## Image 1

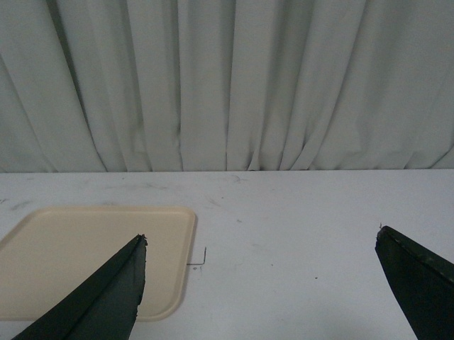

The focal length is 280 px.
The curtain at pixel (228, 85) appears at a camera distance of 0.527 m.
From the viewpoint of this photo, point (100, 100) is 0.540 m away.
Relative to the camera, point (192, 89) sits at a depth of 0.516 m.
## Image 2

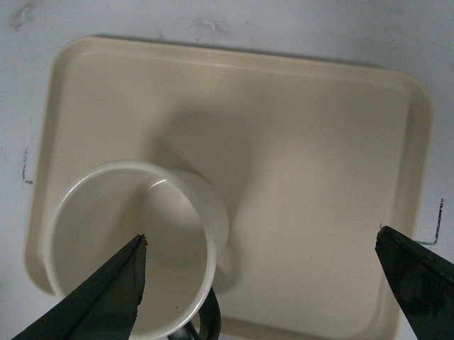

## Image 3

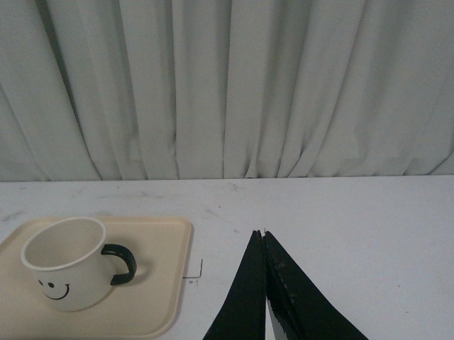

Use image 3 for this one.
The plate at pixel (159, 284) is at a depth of 0.396 m.
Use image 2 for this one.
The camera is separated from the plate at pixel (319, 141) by 0.221 m.
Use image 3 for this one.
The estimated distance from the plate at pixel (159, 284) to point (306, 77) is 0.409 m.
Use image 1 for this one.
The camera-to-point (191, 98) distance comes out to 0.526 m.
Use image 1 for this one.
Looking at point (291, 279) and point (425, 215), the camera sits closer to point (291, 279).
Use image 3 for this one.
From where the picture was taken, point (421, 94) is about 0.518 m away.
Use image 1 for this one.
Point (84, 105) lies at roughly 0.551 m from the camera.
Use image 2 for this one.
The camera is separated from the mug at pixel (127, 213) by 0.235 m.
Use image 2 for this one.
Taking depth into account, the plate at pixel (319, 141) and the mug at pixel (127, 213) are 0.166 m apart.
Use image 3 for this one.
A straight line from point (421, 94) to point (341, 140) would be 0.160 m long.
